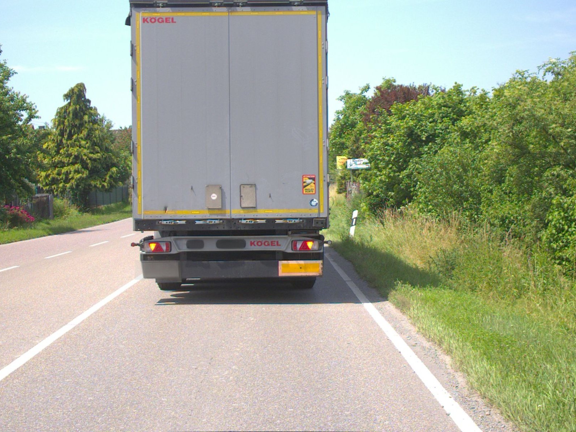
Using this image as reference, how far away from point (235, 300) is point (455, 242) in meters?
10.1

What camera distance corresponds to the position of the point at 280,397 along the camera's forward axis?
9.01 m

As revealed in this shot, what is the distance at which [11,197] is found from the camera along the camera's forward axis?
47816 millimetres

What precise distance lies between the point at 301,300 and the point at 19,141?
105 ft

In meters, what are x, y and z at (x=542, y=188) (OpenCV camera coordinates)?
(4.57, -0.50, 22.25)

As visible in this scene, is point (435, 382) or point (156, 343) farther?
point (156, 343)

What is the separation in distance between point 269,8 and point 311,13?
1.75ft

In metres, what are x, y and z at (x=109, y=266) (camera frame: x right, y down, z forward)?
(-3.59, 1.00, 24.81)

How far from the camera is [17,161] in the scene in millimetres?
48381

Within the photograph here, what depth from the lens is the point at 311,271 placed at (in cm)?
1566

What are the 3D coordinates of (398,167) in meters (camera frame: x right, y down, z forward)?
(3.25, -1.41, 36.24)

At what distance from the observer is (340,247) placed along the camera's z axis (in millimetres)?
32197

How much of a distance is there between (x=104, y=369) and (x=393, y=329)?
157 inches

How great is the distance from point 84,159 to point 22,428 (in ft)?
208

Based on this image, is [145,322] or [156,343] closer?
[156,343]

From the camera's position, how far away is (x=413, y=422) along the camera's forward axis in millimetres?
8093

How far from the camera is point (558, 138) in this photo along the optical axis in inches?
883

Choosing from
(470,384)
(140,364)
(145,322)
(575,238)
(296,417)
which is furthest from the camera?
(575,238)

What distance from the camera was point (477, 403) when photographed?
8831 millimetres

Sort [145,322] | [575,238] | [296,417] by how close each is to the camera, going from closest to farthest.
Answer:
1. [296,417]
2. [145,322]
3. [575,238]

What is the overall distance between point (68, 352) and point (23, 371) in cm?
118

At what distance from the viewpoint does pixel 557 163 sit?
2220 cm

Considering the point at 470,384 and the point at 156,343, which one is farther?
the point at 156,343
